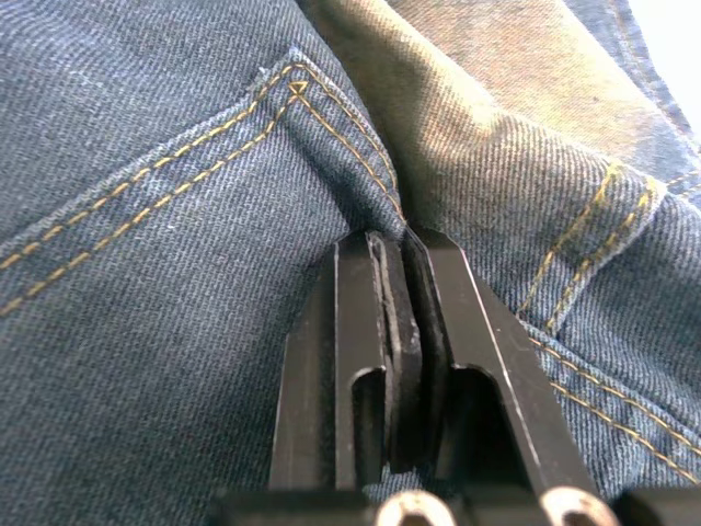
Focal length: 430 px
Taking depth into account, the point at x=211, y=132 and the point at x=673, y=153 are 11.9 cm apart.
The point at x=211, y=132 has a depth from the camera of 8.7 cm.
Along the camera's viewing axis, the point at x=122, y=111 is 8.2 cm out.
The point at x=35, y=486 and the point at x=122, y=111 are 6.6 cm apart.
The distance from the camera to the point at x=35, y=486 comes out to 6.4 cm.
